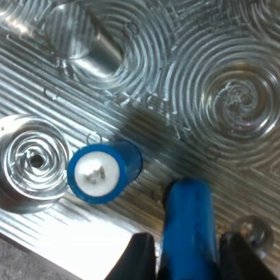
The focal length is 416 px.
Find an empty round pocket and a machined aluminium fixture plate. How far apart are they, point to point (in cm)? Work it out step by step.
Empty round pocket: at (21, 161), depth ≈ 17.4 cm
Machined aluminium fixture plate: at (228, 55), depth ≈ 16.7 cm
Gap in the image plane ≈ 9.5 cm
Depth gap = 17.4 − 16.7 = 0.7 cm
Total distance = √(gap in the image plane² + depth gap²) = √(9.5² + 0.7²) = 9.5 cm
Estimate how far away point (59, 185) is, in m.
0.17
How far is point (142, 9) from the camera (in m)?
0.17
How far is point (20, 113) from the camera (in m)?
0.17
